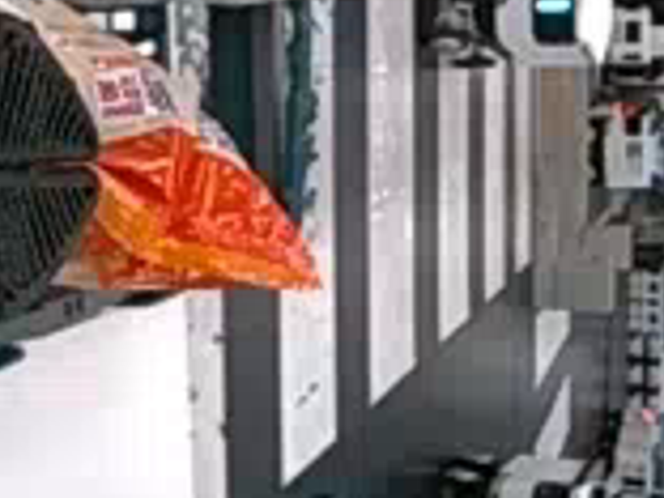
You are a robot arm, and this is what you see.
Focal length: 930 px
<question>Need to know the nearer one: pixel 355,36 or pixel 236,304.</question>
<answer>pixel 236,304</answer>
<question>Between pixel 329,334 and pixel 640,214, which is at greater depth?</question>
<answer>pixel 640,214</answer>
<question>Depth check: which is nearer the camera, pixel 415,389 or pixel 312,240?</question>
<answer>pixel 312,240</answer>
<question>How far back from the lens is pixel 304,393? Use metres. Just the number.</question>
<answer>2.79</answer>
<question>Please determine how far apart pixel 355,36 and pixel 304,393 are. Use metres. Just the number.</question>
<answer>1.18</answer>
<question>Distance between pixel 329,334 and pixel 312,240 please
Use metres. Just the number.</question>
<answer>0.39</answer>
